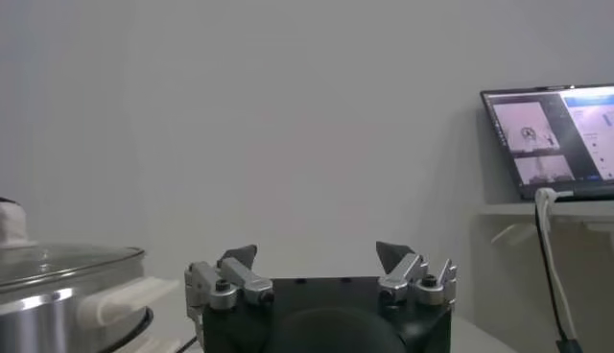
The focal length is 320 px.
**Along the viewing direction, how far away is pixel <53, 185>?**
60.8 cm

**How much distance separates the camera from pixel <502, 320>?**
66.8 cm

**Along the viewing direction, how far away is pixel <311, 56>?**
65.6 cm

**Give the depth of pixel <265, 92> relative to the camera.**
64.3 cm

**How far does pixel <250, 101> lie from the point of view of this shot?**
64.0 cm

